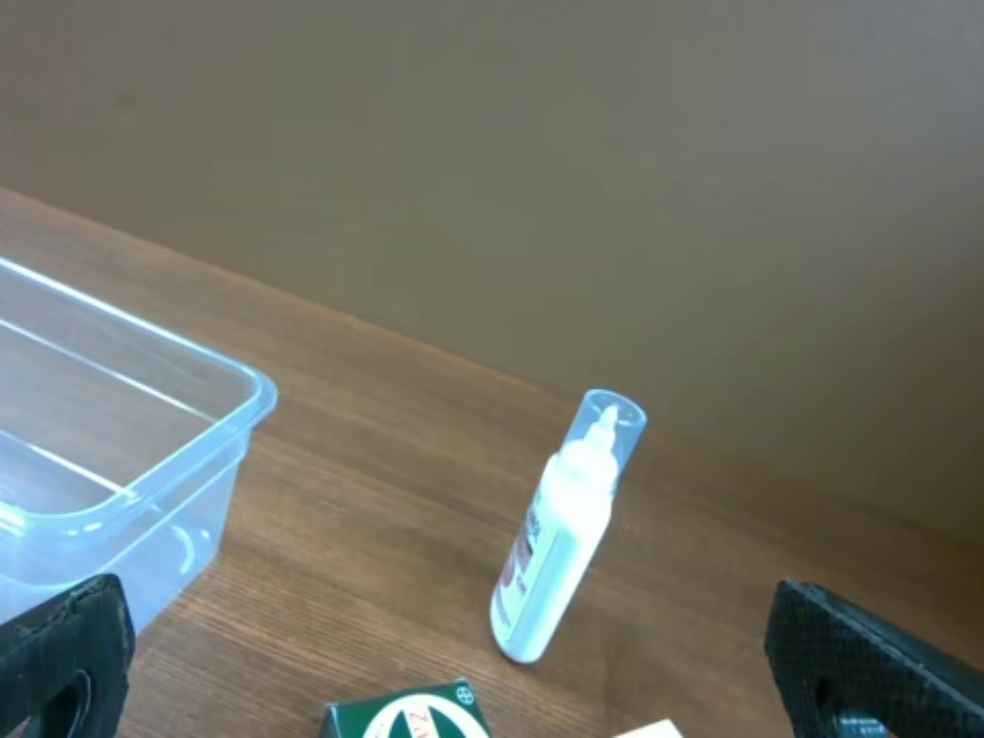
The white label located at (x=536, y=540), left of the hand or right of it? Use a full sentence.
To bring the tool in line with the white label located at (x=536, y=540), nudge it right.
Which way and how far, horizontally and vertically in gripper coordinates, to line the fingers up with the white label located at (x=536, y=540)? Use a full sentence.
The alignment correction needed for the white label located at (x=536, y=540) in the gripper frame is 31 millimeters to the right and 134 millimeters down.
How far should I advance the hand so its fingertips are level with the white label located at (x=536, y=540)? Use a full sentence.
The white label located at (x=536, y=540) lies ahead of the gripper tips, along the gripper axis, by 180 millimeters.
